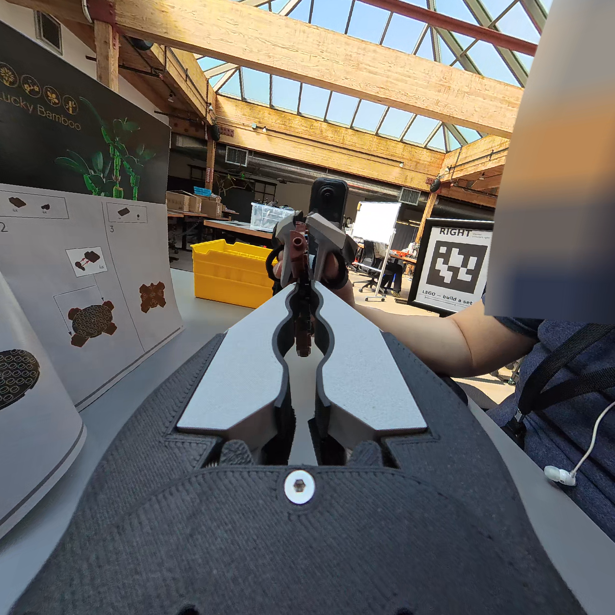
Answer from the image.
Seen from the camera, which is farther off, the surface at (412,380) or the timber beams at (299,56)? the timber beams at (299,56)
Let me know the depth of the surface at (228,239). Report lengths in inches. 70.7 inches
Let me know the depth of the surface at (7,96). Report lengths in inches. 6.7 inches
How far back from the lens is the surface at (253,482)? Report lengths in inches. 2.0 inches
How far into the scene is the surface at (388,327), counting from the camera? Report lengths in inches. 15.0 inches
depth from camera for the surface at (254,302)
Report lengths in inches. 20.7 inches
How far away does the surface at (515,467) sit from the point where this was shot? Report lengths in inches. 10.1 inches
